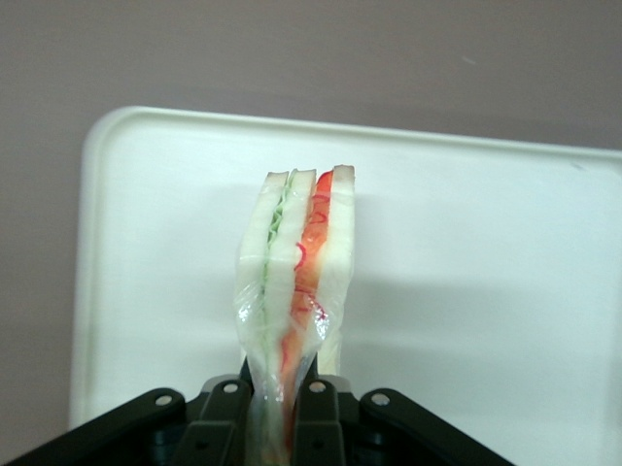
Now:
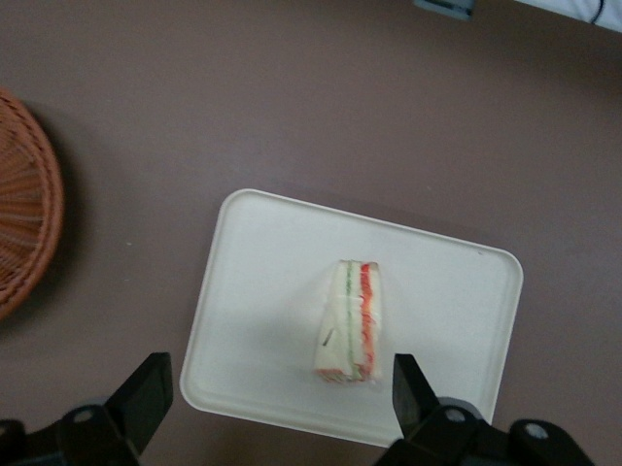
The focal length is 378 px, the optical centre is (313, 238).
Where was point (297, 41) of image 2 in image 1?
out of view
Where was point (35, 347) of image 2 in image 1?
out of view
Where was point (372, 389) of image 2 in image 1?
hidden
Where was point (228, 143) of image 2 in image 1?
[89, 30]
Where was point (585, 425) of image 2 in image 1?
out of view
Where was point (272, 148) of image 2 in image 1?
[170, 27]
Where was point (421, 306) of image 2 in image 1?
[479, 274]
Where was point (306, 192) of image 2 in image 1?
[245, 100]
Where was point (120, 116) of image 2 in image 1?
out of view
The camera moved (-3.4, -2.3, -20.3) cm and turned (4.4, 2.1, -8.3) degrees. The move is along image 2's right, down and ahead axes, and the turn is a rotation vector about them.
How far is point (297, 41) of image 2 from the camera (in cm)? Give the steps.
In image 1: out of view, so can't triangulate
Depth ≈ 46.3 cm
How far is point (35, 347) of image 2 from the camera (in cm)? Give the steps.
In image 1: out of view, so can't triangulate
Depth ≈ 43.1 cm
